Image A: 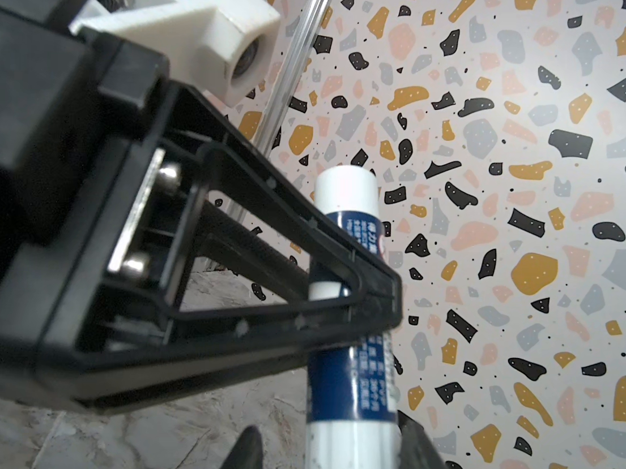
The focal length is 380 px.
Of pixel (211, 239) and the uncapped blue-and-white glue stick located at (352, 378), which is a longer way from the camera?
pixel (211, 239)
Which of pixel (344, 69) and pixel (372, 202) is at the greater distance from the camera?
pixel (344, 69)
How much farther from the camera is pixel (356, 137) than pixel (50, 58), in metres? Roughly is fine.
approx. 0.68 m
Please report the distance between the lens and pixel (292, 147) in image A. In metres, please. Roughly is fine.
approx. 0.83 m
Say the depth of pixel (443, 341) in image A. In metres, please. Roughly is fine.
approx. 0.64 m
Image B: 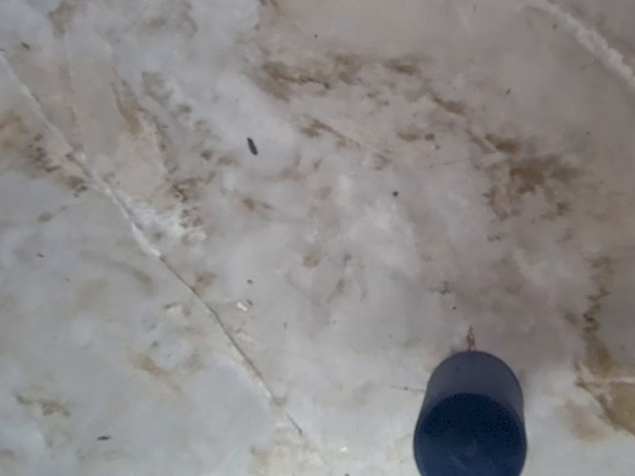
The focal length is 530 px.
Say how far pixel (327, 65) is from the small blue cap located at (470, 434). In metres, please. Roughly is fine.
approx. 0.09 m
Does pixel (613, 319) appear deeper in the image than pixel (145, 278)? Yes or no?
no
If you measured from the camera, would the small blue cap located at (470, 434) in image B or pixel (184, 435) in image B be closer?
the small blue cap located at (470, 434) in image B
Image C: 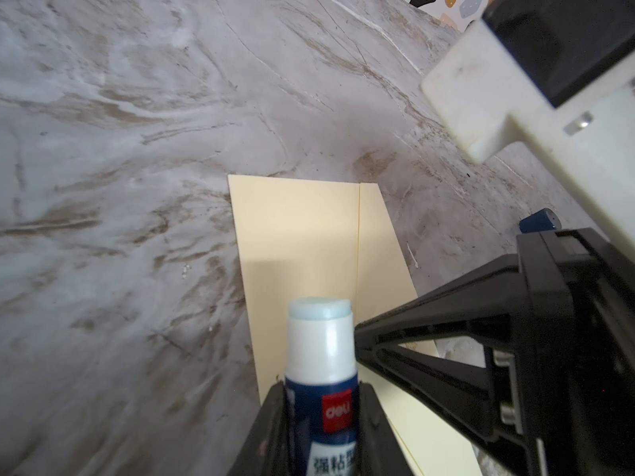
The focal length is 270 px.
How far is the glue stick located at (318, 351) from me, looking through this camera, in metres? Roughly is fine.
approx. 0.08 m
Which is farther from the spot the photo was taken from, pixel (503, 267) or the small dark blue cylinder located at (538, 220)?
the small dark blue cylinder located at (538, 220)
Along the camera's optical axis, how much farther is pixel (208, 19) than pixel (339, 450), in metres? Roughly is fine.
approx. 0.15 m
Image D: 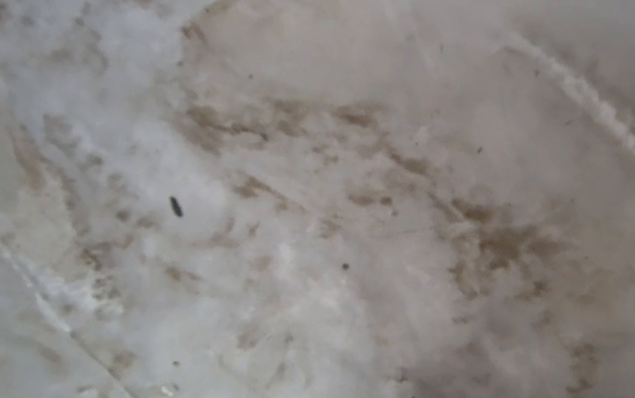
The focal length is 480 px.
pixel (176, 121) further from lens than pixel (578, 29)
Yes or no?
yes
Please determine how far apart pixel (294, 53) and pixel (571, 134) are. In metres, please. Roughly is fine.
approx. 0.06 m
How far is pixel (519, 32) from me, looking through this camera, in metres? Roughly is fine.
approx. 0.09 m
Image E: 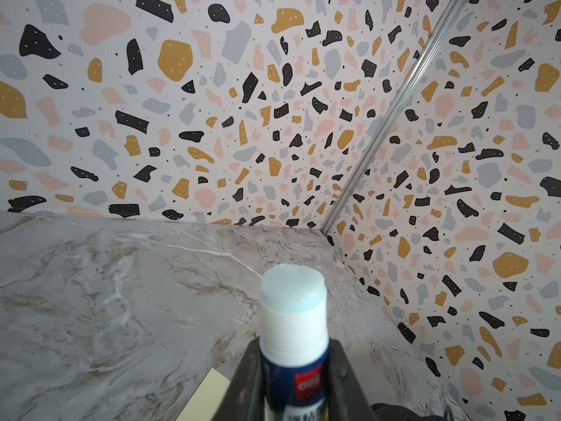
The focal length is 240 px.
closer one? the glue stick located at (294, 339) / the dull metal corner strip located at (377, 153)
the glue stick
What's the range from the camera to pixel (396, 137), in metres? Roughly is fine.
approx. 0.77 m
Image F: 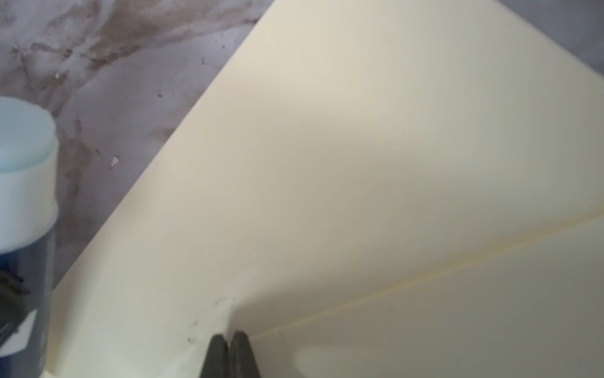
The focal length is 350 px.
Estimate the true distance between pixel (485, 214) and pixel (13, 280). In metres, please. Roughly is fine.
approx. 0.11 m
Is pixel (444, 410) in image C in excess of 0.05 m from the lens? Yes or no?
yes
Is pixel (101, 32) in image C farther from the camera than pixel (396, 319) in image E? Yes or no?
no
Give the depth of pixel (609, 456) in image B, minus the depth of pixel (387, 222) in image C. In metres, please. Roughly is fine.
-0.07 m
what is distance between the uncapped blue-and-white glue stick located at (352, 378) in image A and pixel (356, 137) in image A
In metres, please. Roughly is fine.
approx. 0.68 m
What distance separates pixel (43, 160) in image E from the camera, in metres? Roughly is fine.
approx. 0.46 m
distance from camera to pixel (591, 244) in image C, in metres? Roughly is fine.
approx. 0.10 m
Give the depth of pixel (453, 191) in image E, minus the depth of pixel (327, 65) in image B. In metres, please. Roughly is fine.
0.49 m
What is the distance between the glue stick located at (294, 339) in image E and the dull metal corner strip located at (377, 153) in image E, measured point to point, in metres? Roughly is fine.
approx. 0.84 m
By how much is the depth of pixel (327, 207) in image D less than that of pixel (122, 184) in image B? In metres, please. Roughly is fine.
0.05 m
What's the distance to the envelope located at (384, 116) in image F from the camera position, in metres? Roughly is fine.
approx. 0.09 m
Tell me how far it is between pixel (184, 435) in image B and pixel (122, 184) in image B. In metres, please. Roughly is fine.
approx. 0.07 m
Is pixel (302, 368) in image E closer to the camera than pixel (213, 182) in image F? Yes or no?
yes
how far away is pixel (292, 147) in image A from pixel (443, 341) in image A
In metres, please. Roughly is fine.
approx. 0.48 m
